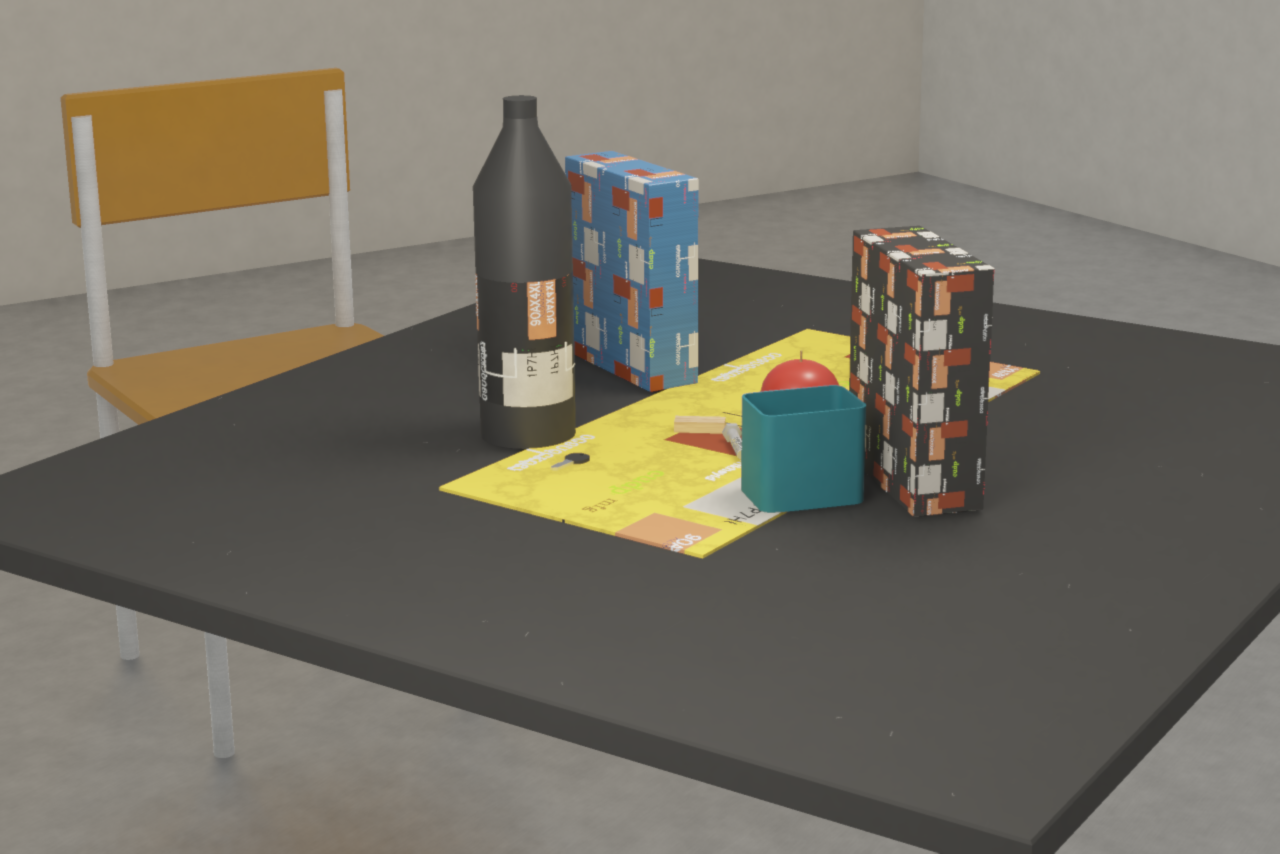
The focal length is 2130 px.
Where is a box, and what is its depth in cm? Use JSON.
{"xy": [635, 269], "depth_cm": 206.9}
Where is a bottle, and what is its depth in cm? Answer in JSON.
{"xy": [524, 287], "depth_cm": 188.0}
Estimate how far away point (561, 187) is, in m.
1.873
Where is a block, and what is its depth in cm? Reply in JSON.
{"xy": [699, 424], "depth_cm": 196.4}
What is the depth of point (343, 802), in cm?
277.5
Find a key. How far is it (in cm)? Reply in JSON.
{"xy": [572, 460], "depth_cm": 188.6}
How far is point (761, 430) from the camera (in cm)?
175.0
